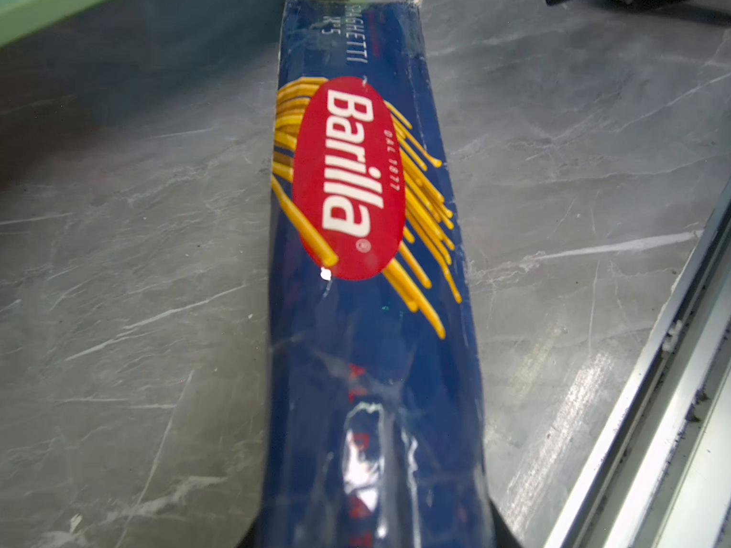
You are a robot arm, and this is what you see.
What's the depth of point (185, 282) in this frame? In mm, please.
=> Estimated at 233 millimetres.
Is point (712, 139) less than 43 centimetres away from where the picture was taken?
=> yes
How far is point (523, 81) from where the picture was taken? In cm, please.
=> Its depth is about 26.1 centimetres.
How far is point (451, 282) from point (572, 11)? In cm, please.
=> Estimated: 34.5 centimetres.
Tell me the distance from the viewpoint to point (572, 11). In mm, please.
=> Estimated at 284 millimetres.
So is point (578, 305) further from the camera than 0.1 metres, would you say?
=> yes
